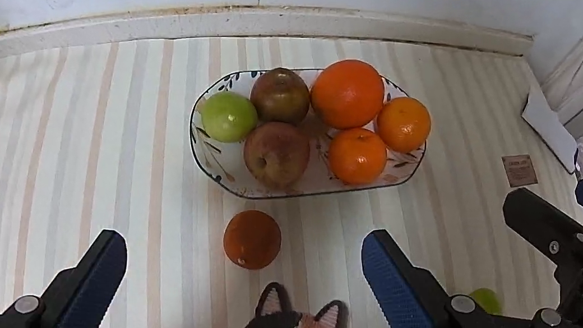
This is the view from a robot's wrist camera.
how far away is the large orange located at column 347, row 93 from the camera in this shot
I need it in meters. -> I'd estimate 0.342 meters.
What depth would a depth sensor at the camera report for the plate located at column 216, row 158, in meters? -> Close to 0.365 meters.
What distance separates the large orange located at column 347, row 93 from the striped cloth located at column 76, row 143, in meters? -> About 0.315 meters, straight-line.
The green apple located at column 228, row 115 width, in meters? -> 0.055 meters or so.
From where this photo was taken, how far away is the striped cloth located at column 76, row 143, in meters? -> Somewhere near 0.381 meters.
